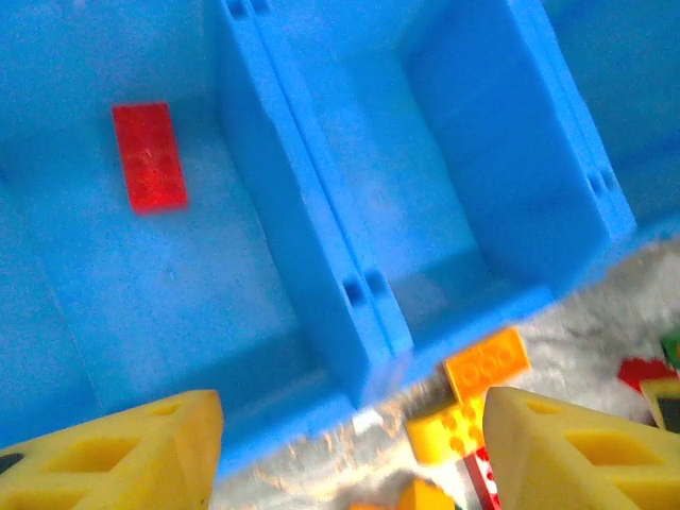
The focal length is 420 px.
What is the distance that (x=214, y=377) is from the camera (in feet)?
0.848

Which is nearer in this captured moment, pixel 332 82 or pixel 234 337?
pixel 234 337

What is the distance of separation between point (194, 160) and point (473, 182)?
0.197m

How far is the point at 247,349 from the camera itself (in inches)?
10.48

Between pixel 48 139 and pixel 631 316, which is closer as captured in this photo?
pixel 48 139

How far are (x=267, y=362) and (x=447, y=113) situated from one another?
0.217 meters

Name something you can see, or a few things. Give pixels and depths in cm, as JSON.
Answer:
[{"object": "tray", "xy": [318, 243], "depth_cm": 18.1}]

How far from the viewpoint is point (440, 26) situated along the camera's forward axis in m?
0.278

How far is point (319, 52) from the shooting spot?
294 millimetres

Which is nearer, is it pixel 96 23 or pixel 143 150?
pixel 96 23

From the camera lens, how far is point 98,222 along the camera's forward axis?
251mm

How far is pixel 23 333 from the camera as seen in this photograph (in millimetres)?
207

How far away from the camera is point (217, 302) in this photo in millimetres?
265

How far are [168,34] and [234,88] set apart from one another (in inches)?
1.86

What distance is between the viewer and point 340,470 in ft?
0.905

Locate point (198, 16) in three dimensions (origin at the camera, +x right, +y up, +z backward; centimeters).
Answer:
(-7.5, 12.3, -21.2)

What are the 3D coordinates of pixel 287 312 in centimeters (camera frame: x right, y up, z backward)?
(-3.8, -3.8, -27.6)

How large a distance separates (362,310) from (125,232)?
165 mm
